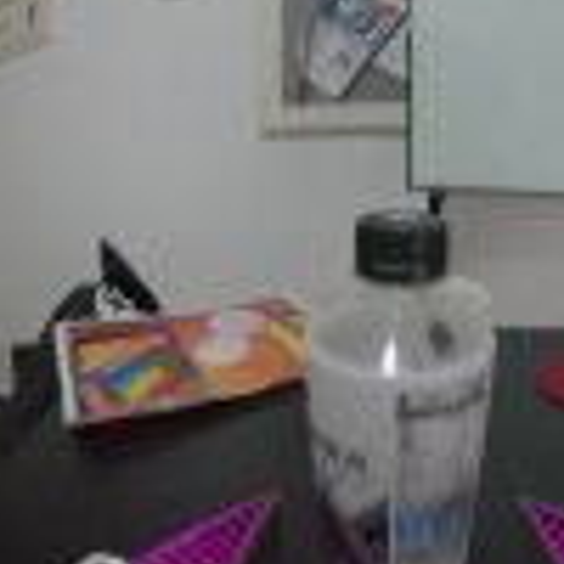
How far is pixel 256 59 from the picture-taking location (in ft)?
3.800

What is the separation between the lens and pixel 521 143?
27.01 inches

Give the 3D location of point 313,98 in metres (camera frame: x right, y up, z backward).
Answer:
(0.058, 0.448, -1.154)

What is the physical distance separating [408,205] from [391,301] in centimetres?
109.2

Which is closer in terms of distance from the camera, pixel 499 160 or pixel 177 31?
pixel 499 160

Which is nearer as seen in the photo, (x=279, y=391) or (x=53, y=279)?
(x=279, y=391)

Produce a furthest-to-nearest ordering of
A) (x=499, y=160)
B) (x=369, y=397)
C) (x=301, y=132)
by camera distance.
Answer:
(x=301, y=132) → (x=499, y=160) → (x=369, y=397)

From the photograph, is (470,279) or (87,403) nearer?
(87,403)

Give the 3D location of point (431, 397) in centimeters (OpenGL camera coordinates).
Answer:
(4.4, -3.5, -14.0)

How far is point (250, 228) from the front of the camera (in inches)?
51.96

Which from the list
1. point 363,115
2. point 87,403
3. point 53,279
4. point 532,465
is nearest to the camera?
point 532,465

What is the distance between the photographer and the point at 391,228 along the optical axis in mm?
147

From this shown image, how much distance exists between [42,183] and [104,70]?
411 millimetres

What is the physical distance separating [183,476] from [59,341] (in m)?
0.247

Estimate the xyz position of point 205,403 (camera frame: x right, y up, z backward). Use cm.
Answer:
(-6.8, -10.0, -40.9)

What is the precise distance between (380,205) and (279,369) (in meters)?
0.845

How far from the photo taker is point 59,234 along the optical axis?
58.33 inches

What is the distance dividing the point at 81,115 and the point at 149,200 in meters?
0.360

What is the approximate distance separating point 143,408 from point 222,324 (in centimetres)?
18.2

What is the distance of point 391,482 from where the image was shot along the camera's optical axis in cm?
15.1

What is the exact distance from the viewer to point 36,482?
316 mm

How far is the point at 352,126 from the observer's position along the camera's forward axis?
1.149 m

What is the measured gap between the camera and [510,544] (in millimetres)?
227
